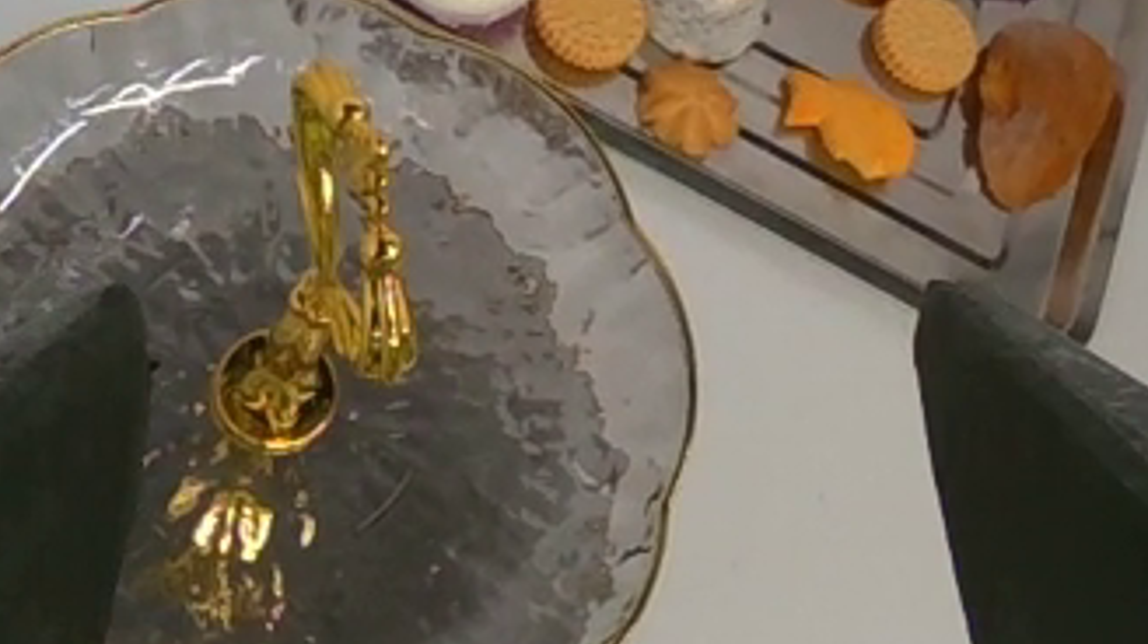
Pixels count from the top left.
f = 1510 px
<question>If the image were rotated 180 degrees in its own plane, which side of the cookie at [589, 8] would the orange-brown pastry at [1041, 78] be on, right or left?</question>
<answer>left</answer>
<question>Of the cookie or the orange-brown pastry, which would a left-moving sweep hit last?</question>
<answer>the cookie</answer>
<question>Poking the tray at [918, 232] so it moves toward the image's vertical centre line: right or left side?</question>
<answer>right</answer>
